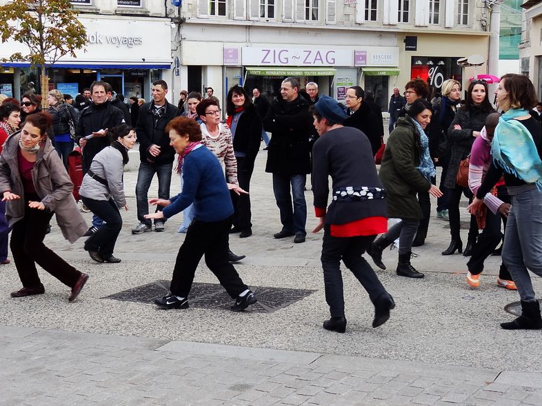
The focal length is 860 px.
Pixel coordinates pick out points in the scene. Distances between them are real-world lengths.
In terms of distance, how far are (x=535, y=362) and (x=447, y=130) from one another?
15.5 feet

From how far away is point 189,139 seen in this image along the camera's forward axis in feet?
21.9

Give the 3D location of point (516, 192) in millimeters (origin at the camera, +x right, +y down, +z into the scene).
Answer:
(1722, -72, 5967)

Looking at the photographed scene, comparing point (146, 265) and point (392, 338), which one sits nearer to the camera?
point (392, 338)

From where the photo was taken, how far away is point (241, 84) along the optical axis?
123ft

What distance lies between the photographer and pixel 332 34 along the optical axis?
40.4 meters

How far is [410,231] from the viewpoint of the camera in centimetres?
785

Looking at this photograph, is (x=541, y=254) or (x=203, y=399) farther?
(x=541, y=254)

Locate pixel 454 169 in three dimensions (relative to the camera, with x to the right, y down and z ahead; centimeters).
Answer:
(193, -36, 898)

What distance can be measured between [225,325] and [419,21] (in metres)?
38.4

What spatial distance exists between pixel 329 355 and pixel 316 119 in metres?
1.70

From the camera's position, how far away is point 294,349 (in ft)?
18.9

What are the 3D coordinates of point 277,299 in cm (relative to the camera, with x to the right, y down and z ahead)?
(6, 81, 721)

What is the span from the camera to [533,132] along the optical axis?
615cm

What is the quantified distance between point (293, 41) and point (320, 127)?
1331 inches

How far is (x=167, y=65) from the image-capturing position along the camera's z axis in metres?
35.1

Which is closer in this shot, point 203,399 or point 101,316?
point 203,399

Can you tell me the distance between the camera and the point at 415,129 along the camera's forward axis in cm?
782

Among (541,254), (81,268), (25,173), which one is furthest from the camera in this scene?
(81,268)

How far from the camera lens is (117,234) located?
877 cm

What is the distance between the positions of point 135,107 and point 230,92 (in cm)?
1280

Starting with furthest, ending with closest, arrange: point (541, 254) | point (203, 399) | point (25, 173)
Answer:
point (25, 173), point (541, 254), point (203, 399)

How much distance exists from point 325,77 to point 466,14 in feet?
30.8
